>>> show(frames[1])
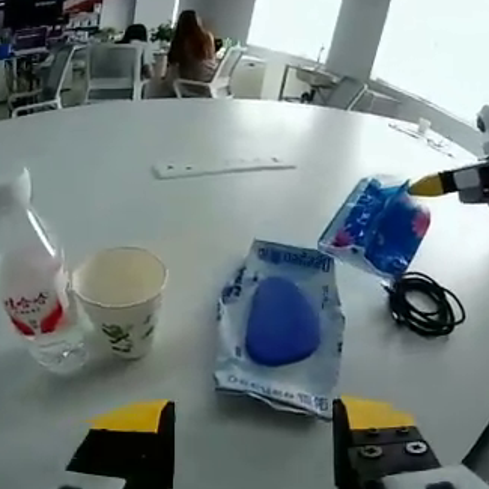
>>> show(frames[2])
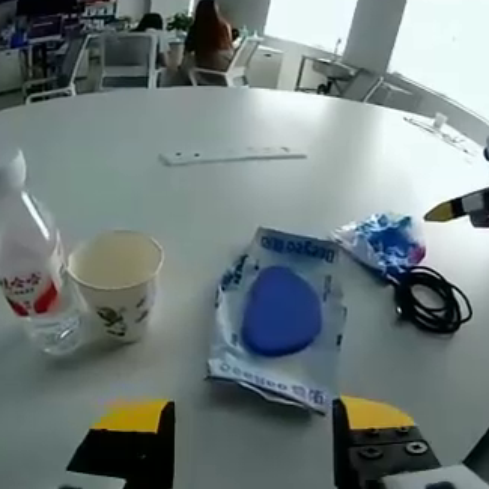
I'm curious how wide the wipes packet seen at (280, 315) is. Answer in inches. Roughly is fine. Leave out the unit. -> 5
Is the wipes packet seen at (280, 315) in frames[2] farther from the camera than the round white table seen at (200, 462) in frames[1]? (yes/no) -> Yes.
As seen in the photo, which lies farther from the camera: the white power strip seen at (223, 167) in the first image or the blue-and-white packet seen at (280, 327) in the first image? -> white power strip
